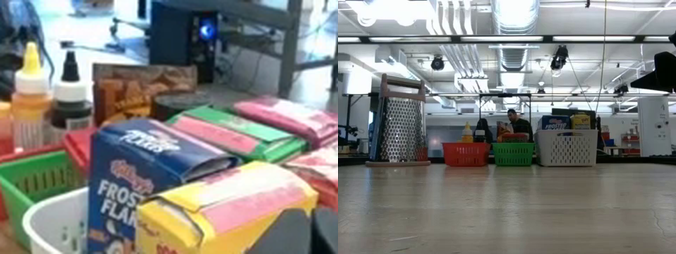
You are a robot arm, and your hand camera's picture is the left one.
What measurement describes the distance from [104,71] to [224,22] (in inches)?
99.75

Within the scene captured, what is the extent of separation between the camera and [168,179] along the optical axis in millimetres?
264

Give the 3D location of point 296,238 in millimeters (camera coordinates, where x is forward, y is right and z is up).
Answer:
(87, 20, -17)

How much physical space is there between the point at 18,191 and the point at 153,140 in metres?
0.16

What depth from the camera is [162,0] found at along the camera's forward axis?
2883 millimetres

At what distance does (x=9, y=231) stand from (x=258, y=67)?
2.58m

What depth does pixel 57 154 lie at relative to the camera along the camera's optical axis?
1.458 ft

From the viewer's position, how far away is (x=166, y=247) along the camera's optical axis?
22.5 centimetres

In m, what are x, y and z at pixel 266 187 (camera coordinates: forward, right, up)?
(0.242, 0.043, -0.026)

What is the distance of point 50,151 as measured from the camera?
1.474 ft

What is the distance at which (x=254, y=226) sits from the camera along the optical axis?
9.01 inches

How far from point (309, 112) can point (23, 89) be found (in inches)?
10.31

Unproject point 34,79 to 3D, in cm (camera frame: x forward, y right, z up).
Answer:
(50.2, -10.8, 3.8)

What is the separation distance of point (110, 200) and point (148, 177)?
1.31 inches

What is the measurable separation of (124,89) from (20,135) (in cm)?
12.6

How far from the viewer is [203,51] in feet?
9.10

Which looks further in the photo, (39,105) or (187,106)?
(39,105)

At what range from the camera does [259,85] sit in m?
2.73

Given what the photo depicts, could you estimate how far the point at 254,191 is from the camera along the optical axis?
0.24m
